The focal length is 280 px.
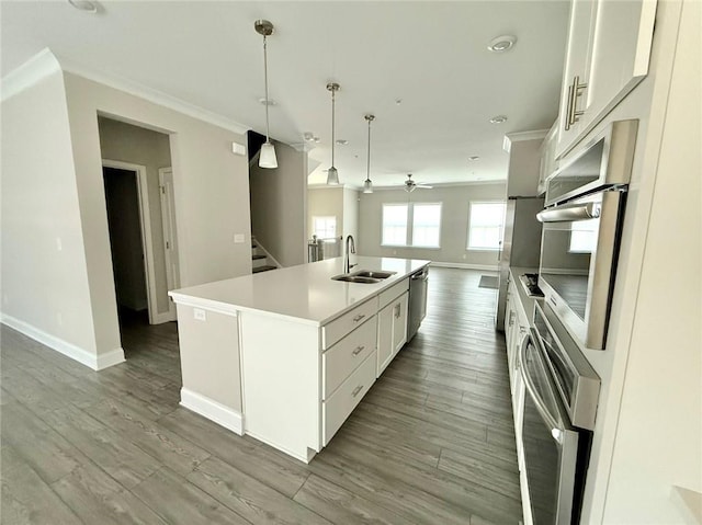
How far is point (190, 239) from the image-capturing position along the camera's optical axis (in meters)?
3.36

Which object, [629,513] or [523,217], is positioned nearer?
[629,513]

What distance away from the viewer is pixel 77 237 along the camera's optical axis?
2557 millimetres

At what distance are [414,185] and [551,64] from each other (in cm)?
452

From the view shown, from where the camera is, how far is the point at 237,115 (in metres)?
3.48

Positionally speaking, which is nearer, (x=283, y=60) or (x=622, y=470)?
(x=622, y=470)

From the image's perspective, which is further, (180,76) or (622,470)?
(180,76)

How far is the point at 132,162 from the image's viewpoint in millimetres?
3635

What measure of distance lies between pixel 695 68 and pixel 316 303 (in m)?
1.60

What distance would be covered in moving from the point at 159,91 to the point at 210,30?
1335mm

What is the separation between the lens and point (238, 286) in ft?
6.99

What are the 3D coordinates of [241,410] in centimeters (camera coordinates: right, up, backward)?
(-72, -97, -186)

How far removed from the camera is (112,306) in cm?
277

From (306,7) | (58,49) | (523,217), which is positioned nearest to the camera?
(306,7)

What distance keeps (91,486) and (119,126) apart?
3736 mm

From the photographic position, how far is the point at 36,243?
9.91ft

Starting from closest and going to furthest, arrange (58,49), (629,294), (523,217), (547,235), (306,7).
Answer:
1. (629,294)
2. (547,235)
3. (306,7)
4. (58,49)
5. (523,217)

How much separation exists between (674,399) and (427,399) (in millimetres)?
1873

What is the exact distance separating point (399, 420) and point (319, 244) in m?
6.07

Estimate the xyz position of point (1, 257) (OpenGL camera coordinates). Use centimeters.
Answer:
(-441, 7, -359)

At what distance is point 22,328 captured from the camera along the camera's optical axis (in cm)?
345

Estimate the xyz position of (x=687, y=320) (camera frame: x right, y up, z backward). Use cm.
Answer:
(67, -12, -56)

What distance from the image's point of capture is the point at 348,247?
9.10 feet
